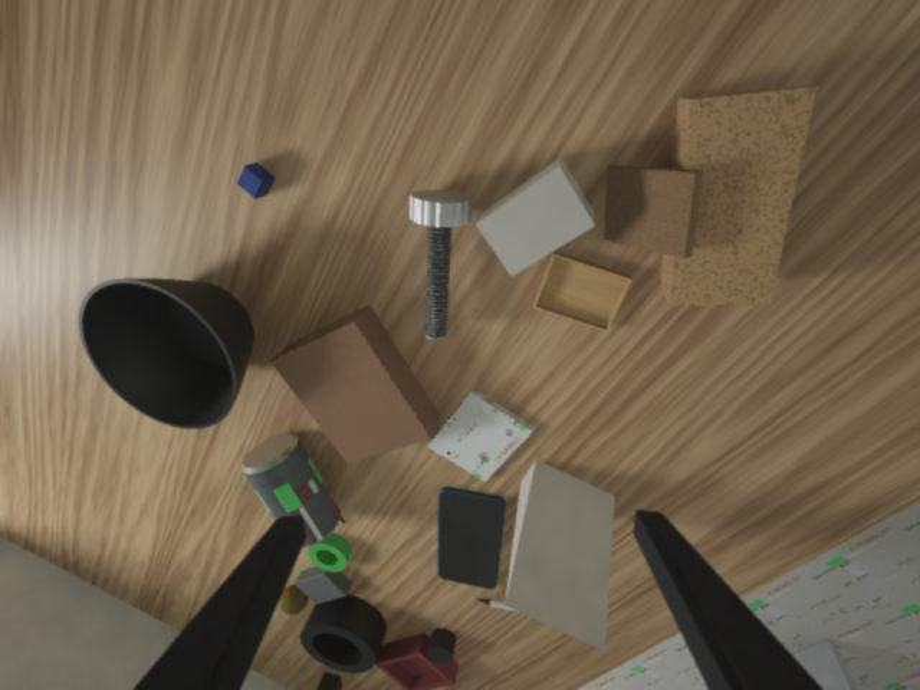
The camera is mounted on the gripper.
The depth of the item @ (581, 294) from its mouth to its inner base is 8 millimetres.
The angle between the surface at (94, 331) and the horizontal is 72°.
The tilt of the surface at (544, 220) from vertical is 90°.
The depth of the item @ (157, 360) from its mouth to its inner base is 72 millimetres.
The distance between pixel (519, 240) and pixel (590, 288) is 90 millimetres.
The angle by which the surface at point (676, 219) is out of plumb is 43°.
